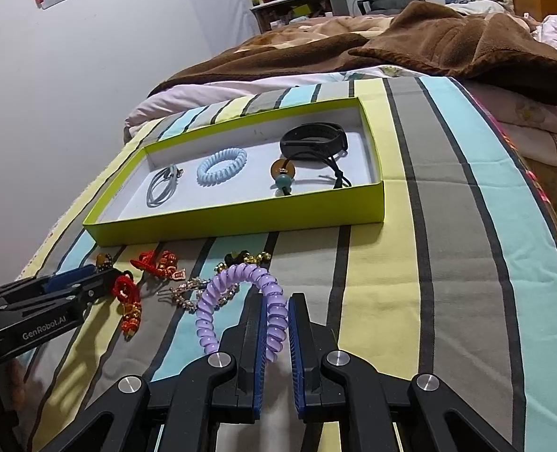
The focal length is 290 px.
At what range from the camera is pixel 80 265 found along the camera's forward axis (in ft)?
0.825

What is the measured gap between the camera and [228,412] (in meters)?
0.060

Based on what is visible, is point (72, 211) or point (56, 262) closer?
point (56, 262)

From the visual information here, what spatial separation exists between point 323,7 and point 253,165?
8.216ft

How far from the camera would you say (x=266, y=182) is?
0.254 meters

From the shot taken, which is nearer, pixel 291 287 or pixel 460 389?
pixel 460 389

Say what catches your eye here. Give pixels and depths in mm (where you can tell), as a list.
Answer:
- purple coil tie (249,286)
- green tray (230,220): 207 mm
- black band (315,139)
- pale blue coil tie (221,166)
- striped cover (442,244): 162 mm

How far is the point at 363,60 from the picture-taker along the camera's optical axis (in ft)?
1.826

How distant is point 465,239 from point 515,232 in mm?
39

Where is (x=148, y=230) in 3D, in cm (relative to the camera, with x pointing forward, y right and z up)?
(22.8, -11.0, -0.3)

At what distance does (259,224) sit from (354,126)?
0.159 metres

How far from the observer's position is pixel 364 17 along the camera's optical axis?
3.027 ft

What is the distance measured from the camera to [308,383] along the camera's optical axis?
0.220 feet

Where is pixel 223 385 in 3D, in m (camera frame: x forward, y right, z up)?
(0.067, -0.014, -0.042)

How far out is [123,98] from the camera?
1267 millimetres

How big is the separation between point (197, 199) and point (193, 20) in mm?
1917

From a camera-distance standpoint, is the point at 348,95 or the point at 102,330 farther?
the point at 348,95

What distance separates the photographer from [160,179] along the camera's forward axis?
325 mm
